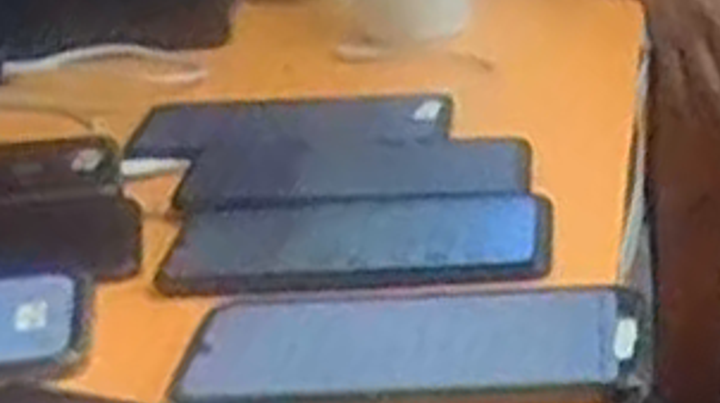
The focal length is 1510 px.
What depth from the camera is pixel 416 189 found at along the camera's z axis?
2.294ft

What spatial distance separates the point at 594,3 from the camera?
1.002 metres

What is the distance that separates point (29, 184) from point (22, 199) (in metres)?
0.019

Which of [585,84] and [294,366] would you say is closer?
[294,366]

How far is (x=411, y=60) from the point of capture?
91.0 cm

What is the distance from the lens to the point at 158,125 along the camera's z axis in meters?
0.808

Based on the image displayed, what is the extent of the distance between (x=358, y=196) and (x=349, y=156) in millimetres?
59

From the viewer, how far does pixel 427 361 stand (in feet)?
1.804

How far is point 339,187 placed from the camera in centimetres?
71.2

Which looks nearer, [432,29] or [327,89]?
[327,89]

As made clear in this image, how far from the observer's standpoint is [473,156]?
725 millimetres

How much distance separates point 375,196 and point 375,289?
9.2 cm

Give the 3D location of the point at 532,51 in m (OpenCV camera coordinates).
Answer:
(0.116, -0.101, 1.012)

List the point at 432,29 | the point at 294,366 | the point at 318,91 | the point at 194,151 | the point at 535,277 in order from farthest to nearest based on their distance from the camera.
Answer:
the point at 432,29 → the point at 318,91 → the point at 194,151 → the point at 535,277 → the point at 294,366

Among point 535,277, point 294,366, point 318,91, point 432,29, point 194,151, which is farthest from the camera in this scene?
point 432,29

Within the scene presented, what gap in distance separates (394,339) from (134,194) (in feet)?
0.666

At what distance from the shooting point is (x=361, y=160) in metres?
0.740

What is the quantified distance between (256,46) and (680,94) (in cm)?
28.4

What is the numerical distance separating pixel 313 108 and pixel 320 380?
1.009 ft

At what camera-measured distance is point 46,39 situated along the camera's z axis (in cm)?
98.0

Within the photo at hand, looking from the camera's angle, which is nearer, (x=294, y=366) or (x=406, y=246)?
(x=294, y=366)

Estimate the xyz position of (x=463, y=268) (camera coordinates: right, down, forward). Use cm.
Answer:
(4.3, 2.7, 61.9)

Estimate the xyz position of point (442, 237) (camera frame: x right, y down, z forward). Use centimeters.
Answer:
(3.5, 1.5, 64.1)
